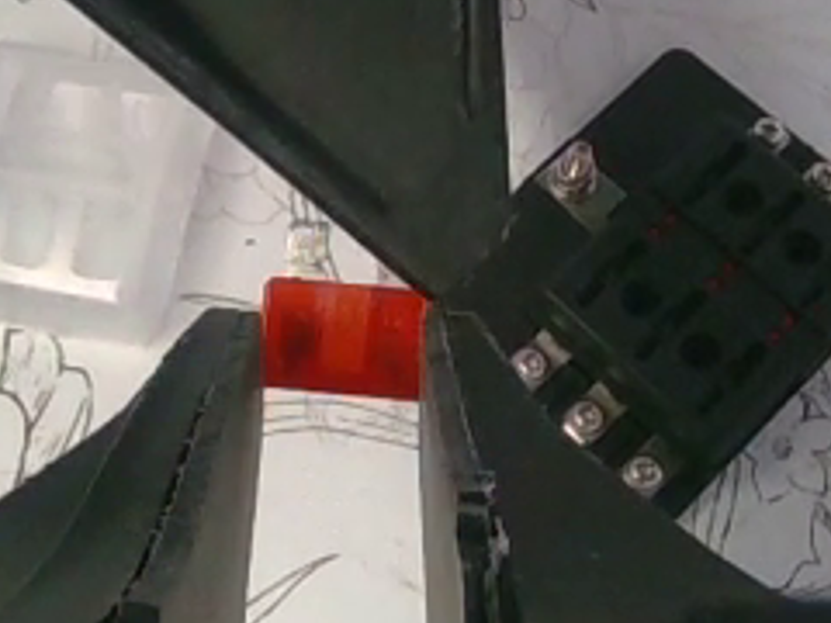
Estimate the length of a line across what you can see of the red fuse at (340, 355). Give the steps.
Actual span ≈ 1.2 cm
Edge pixels: (338, 397), (346, 286)
Apparent span = √((346 − 338)² + (397 − 286)²) = 111 px
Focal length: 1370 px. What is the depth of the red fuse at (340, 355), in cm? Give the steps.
Depth = focal length × actual span ÷ apparent span = 1370 × 1.2 ÷ 111 = 14.8 cm
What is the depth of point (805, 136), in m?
0.301
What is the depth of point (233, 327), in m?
0.134
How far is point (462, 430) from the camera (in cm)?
10.6
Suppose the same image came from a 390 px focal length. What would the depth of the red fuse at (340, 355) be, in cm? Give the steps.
Depth = focal length × actual span ÷ apparent span = 390 × 1.2 ÷ 111 = 4.2 cm
